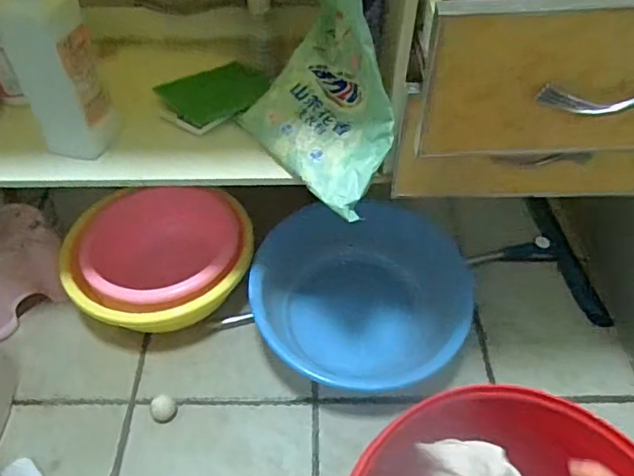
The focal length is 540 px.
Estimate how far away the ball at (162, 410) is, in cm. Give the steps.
Edges: (163, 394), (163, 423)
Real size: about 4.7 cm
Size in the image = 423 - 394 = 29 px
Depth = focal length * real size / size in the image = 540 * 4.7 / 29 = 87.5 cm
